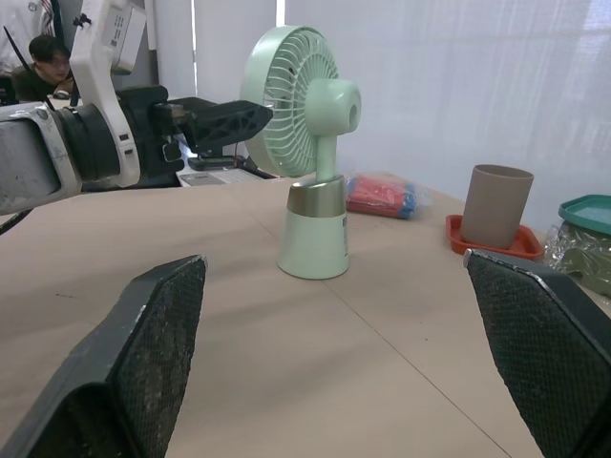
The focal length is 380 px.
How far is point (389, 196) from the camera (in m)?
0.60
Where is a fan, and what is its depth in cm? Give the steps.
Position in the image: (310, 163)
Opposite edges: (300, 27), (300, 277)
Apparent span = 277 - 27 = 250 px
True span ≈ 23.8 cm
Depth = focal length * true span / apparent span = 380 * 23.8 / 250 = 36.2 cm
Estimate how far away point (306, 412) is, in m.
0.24
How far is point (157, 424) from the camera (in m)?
0.07
